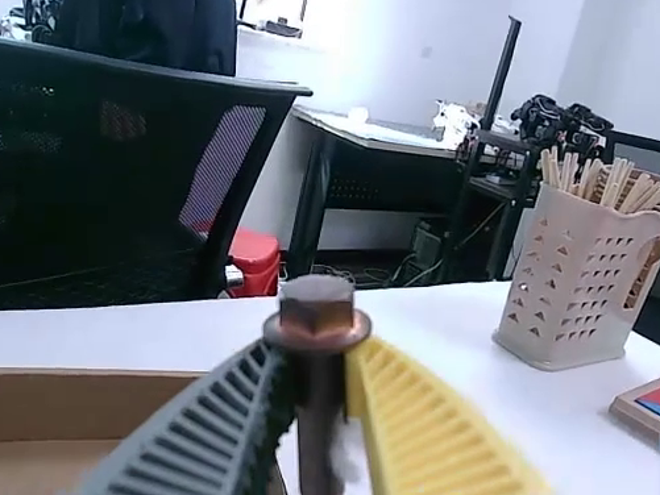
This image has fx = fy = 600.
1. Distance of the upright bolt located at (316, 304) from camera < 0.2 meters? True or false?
true
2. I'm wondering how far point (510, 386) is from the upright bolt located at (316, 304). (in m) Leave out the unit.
0.426
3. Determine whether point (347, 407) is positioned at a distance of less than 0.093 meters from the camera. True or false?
false
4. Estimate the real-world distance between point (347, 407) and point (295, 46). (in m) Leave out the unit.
2.156
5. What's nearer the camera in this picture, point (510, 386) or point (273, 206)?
point (510, 386)
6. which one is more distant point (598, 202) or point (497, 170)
point (497, 170)
